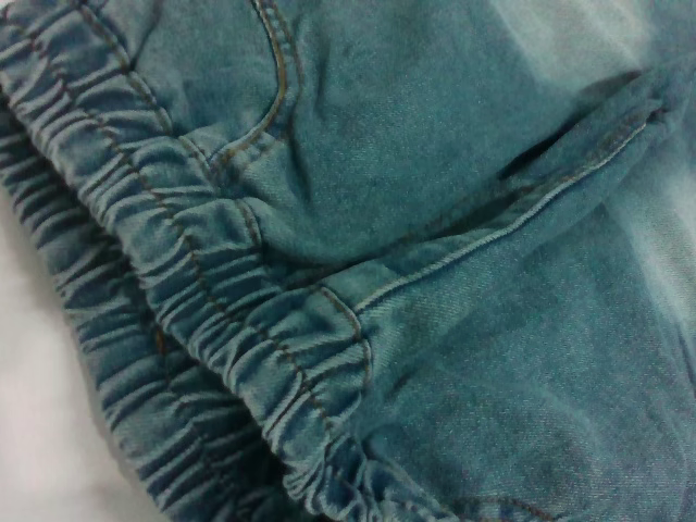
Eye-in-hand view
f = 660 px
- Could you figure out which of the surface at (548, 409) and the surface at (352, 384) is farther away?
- The surface at (548, 409)
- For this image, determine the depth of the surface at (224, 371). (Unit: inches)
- 7.6 inches
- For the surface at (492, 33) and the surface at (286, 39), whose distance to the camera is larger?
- The surface at (492, 33)
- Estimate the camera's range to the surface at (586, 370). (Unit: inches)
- 11.1 inches
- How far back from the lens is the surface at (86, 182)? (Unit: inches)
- 7.5 inches
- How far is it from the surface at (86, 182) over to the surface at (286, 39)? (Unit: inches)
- 4.3 inches
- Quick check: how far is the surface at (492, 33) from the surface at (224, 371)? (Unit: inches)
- 8.9 inches
